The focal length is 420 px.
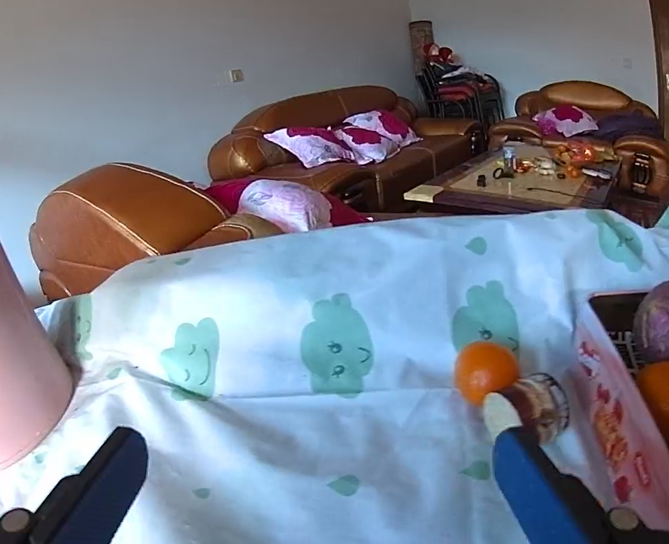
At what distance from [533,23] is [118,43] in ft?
12.124

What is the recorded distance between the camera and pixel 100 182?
3.611ft

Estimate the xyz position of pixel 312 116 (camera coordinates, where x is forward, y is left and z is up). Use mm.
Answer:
(2780, 147, 1089)

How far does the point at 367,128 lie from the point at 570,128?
5.540ft

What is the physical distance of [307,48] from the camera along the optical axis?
302.2 centimetres

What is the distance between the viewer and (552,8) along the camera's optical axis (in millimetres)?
3115

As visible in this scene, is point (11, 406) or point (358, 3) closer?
point (11, 406)

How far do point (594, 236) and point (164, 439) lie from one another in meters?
0.300

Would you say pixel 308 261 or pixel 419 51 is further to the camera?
pixel 419 51

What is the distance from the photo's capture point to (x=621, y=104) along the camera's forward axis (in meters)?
2.862

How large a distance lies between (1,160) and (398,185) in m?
2.202

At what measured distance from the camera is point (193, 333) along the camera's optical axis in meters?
0.267

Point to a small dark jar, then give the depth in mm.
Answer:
(539, 402), 165 mm

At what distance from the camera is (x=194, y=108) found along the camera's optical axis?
239.9 centimetres

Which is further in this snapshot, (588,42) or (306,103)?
(588,42)

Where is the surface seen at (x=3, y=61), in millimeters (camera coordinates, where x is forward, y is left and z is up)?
(1423, 1655, 1136)

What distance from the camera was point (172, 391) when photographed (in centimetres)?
24.7

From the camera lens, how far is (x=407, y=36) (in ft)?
13.197
